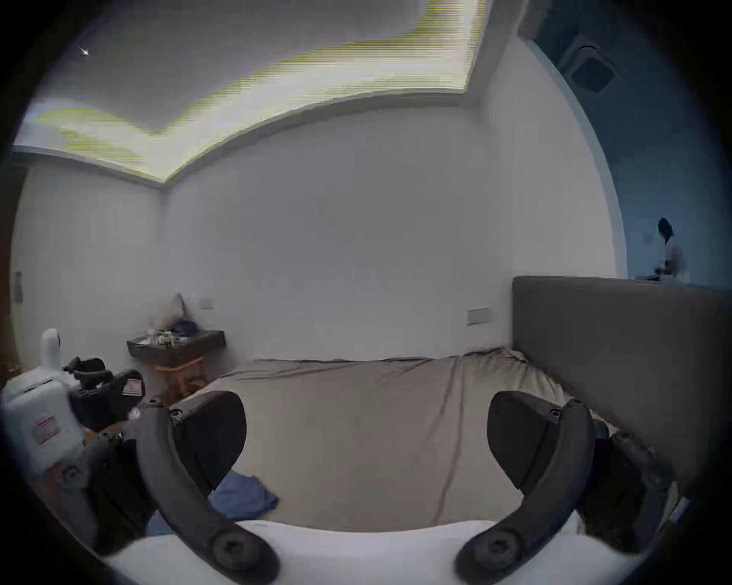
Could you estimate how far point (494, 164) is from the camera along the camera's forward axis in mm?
1195

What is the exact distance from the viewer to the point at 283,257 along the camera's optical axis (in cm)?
147.0

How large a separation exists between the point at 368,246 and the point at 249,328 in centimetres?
112.9

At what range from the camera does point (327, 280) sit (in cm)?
143.7

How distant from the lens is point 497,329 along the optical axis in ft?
4.250

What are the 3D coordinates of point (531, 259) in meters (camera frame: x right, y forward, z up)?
(1.088, 1.143, 0.217)

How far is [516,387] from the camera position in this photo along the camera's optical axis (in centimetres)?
80.1

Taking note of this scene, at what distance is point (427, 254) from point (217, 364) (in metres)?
2.054

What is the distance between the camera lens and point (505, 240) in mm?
1240

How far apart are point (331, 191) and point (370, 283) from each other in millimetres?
695

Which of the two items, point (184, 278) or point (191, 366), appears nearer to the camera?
point (191, 366)

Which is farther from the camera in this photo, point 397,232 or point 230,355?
point 230,355

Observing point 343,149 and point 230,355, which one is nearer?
point 343,149

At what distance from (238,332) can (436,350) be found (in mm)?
1548

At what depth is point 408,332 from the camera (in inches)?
54.66

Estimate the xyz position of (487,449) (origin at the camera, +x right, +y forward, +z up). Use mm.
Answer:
(386, 499, -500)

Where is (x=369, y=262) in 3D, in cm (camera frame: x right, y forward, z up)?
(2.4, 138.7, 19.6)

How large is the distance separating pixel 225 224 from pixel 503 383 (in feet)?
7.338

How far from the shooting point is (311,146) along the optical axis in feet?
4.507

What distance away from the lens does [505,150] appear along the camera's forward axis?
1.111 meters

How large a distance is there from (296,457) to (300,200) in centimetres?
150.3
